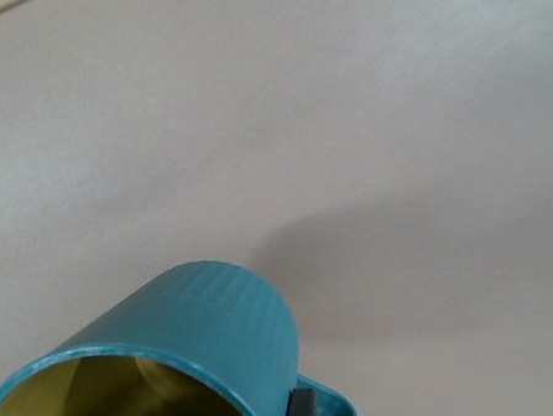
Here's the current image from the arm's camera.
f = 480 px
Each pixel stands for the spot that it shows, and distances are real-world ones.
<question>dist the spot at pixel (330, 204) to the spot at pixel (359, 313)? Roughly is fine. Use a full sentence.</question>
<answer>Measured in 3D, the distance from the spot at pixel (330, 204) to the spot at pixel (359, 313) is 3 inches.</answer>
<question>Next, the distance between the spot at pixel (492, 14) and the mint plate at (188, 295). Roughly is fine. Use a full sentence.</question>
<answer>I can't answer that: there isn't a mint plate in the photo.</answer>
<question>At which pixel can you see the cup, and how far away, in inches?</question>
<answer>(178, 362), 4 inches</answer>
